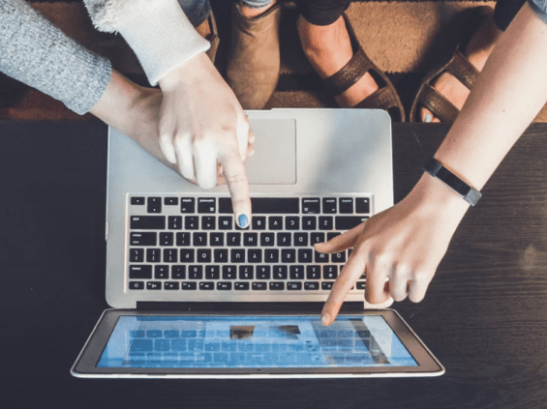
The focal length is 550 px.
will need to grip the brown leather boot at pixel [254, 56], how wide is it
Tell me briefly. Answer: Approximately 7.7 centimetres.
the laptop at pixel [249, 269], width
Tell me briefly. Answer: It measures about 32.0 centimetres.
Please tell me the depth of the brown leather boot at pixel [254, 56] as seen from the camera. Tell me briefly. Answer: It's 86.8 centimetres away.
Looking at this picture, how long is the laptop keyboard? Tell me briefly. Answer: Around 25.4 centimetres, longest side.
